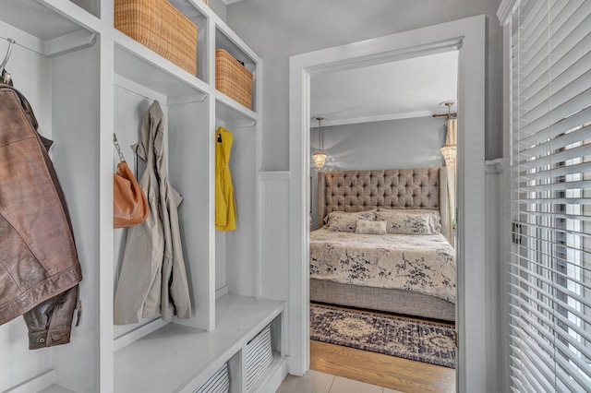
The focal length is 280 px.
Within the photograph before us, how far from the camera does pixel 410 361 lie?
6.57 ft

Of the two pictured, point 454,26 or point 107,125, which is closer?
point 107,125

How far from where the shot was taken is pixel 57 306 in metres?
0.90

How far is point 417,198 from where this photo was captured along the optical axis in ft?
15.0

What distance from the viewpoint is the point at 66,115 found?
0.98m

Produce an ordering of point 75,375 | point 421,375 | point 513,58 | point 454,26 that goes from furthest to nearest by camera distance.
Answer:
point 421,375, point 454,26, point 513,58, point 75,375

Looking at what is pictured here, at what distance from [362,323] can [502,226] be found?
1.63 meters

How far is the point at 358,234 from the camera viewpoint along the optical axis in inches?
158

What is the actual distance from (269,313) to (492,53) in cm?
185

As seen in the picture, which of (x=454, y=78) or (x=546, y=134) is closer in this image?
(x=546, y=134)

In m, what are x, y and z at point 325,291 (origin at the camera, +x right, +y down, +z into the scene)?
(0.32, 1.01, 2.99)

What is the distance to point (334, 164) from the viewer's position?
5.19 m

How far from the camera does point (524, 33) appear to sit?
3.57 feet

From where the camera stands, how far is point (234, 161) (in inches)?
76.9

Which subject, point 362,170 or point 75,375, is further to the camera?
point 362,170

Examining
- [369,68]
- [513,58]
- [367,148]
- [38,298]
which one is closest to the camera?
[38,298]

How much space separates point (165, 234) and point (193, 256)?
0.19 metres

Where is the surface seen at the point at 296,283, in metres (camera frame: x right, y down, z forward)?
(0.01, 0.56, 1.81)

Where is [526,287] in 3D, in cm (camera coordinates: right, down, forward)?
(96, 38, 116)

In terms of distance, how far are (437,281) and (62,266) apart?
9.06ft

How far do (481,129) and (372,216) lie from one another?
311 cm

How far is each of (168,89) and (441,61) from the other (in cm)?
281

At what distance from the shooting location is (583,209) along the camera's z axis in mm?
875
